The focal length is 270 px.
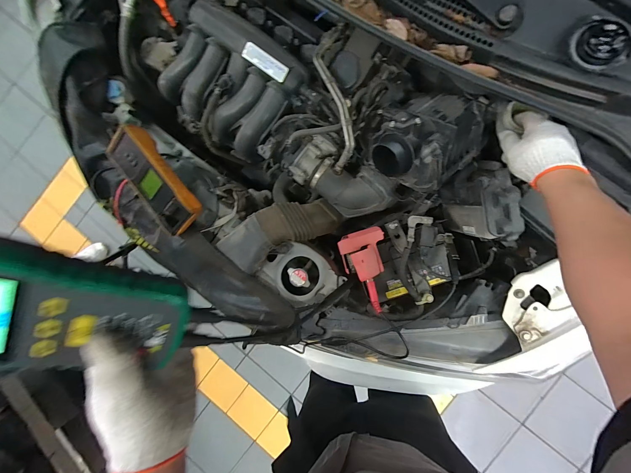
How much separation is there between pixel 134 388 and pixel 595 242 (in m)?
0.47

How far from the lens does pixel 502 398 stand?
4.211ft

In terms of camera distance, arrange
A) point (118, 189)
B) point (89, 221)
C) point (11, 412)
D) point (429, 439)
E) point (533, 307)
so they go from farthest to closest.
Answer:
point (89, 221) > point (11, 412) > point (118, 189) > point (429, 439) > point (533, 307)

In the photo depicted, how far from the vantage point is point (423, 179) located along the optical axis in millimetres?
462

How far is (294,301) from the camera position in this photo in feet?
2.06

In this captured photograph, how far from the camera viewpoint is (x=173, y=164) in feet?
2.07

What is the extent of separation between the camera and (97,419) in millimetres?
208

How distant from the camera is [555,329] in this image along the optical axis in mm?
455

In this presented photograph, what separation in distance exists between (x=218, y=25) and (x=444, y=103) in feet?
1.54

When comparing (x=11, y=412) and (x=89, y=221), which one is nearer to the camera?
(x=11, y=412)

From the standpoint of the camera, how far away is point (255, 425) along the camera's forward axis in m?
1.44

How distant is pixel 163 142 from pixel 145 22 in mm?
385

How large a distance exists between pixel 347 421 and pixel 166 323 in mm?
569

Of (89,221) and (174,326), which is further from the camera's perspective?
(89,221)

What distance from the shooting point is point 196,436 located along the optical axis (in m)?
1.41

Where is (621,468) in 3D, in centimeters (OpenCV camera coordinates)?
(20.9, 15.8, 18.1)

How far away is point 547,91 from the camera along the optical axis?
408 mm

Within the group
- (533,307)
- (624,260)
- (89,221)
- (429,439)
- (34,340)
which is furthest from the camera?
(89,221)

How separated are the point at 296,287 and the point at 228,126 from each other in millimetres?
408

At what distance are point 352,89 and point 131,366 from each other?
0.58 metres

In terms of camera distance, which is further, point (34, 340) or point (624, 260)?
point (624, 260)

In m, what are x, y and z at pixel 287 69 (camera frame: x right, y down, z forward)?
(-0.055, -0.325, 0.518)

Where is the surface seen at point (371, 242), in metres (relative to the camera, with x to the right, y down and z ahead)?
(0.115, 0.012, 0.548)
